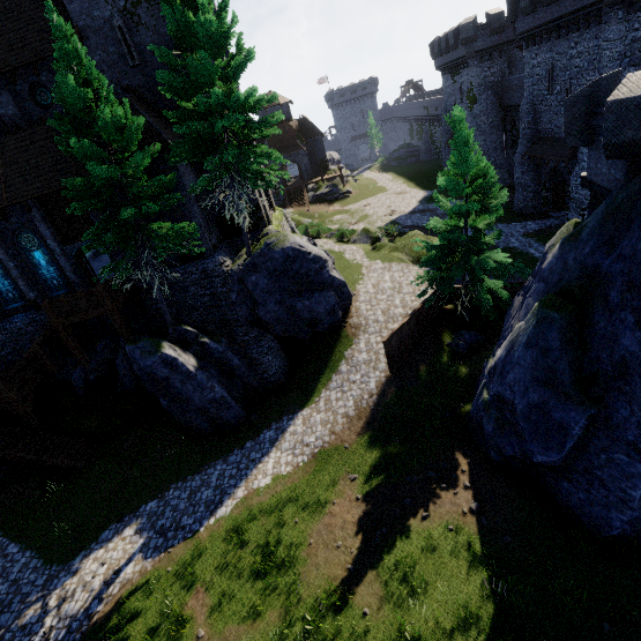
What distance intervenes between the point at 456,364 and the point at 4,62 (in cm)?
2824

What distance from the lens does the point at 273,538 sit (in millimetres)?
14527

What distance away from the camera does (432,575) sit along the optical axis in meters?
12.0

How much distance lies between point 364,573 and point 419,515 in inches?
108

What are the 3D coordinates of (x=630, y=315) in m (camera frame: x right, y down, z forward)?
(8.62, -0.17, 10.70)

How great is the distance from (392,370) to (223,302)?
393 inches

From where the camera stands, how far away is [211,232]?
831 inches

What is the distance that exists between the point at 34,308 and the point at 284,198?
40.5 m

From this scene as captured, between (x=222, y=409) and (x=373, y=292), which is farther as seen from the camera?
(x=373, y=292)

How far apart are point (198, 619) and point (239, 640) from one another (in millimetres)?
1764

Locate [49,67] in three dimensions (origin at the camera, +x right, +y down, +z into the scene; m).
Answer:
(-14.31, -13.34, 18.24)

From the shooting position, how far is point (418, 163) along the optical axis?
225 feet

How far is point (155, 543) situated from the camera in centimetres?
1560

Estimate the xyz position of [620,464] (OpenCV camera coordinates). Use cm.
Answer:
(845, 404, 1102)

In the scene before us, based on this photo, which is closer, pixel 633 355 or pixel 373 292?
pixel 633 355

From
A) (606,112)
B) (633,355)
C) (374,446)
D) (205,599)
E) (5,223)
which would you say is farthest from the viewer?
(5,223)

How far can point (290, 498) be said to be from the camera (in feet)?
52.0

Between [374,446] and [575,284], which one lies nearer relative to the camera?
[575,284]

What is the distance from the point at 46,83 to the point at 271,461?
2290cm

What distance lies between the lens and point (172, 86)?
14185mm

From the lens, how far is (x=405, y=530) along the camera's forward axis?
44.1 feet

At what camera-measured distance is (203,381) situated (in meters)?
18.5

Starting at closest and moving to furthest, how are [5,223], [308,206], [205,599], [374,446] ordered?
[205,599]
[374,446]
[5,223]
[308,206]
